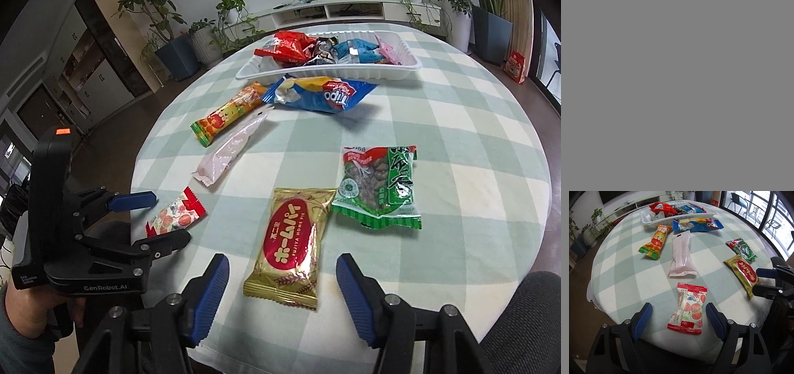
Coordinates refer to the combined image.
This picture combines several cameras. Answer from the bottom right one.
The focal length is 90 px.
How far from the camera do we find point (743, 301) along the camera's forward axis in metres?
0.118

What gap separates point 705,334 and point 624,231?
394 mm

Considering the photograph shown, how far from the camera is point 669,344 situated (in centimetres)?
9.9

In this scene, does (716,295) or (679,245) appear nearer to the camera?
(716,295)

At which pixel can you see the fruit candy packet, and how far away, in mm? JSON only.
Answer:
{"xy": [688, 309], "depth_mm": 105}

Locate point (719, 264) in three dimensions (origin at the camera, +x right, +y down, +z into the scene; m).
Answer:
(0.077, -0.033, 0.152)

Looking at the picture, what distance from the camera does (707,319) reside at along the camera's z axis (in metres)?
0.113

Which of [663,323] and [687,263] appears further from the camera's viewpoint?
[687,263]

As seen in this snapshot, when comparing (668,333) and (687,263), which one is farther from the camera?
(687,263)

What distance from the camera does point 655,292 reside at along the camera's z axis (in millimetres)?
135

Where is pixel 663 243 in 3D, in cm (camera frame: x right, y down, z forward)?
(-3.4, -8.7, 18.4)

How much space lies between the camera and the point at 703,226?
18.3cm

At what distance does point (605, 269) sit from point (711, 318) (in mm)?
259

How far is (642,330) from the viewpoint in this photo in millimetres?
76

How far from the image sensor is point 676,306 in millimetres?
123

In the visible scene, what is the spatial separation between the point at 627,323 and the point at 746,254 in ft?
0.842

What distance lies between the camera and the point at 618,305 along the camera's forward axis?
0.127m
